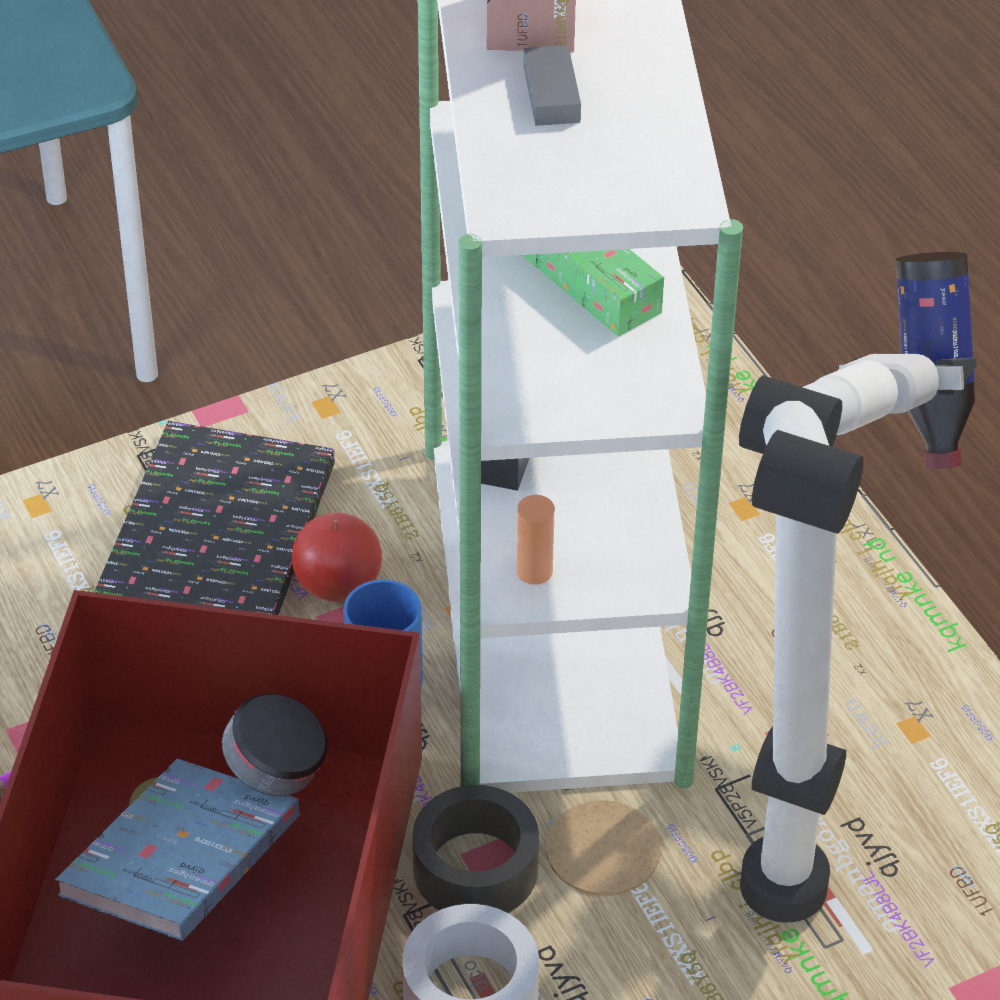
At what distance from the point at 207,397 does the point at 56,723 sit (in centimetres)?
132.5

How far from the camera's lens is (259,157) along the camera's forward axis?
13.375 ft

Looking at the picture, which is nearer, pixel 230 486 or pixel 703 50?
pixel 230 486

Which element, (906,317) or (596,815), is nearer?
(906,317)

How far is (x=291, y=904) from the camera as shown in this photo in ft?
8.096

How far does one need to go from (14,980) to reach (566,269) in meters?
0.744

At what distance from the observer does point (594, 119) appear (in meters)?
2.179

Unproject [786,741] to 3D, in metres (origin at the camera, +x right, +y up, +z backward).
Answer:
(0.225, -0.190, -2.288)

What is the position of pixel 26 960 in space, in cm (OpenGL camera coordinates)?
(-39.5, -38.4, -242.7)

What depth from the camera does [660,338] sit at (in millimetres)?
2321

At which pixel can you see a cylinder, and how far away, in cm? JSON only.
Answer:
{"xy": [535, 539], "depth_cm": 238.1}

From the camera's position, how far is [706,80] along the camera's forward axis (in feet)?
13.788

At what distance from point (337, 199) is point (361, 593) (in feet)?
4.955

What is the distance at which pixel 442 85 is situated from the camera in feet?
13.747

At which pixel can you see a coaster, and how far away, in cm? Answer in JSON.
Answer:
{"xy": [603, 848], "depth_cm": 250.9}

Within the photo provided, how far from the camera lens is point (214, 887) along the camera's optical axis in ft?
7.708

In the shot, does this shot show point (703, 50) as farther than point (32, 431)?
Yes

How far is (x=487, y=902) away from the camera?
2.444 m

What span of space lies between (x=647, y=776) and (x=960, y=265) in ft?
1.758
